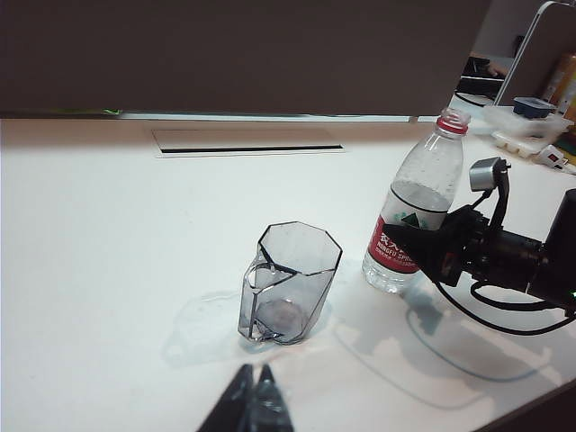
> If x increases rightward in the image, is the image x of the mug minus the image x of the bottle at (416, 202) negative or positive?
Negative
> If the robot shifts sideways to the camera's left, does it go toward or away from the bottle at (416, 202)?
Away from
